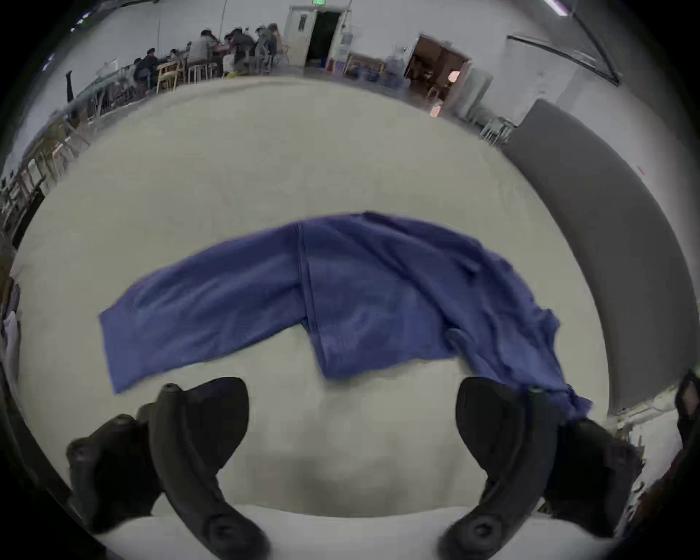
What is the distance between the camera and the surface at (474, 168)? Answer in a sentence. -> The surface at (474, 168) appears at a camera distance of 488 mm.
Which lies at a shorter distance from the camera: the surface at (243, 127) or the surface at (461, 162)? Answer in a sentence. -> In this photo, of the surface at (243, 127) and the surface at (461, 162), the one closer to the camera is the surface at (243, 127).
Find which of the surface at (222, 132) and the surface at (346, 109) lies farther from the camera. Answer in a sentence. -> From the camera's viewpoint, the farther of the surface at (222, 132) and the surface at (346, 109) is the surface at (346, 109).
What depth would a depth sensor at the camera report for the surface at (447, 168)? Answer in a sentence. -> The surface at (447, 168) appears at a camera distance of 411 mm.
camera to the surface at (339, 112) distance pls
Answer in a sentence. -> Seen from the camera, the surface at (339, 112) lies at a depth of 437 mm.
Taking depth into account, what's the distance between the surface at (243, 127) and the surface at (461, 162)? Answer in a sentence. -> The distance separating the surface at (243, 127) and the surface at (461, 162) is roughly 553 mm.
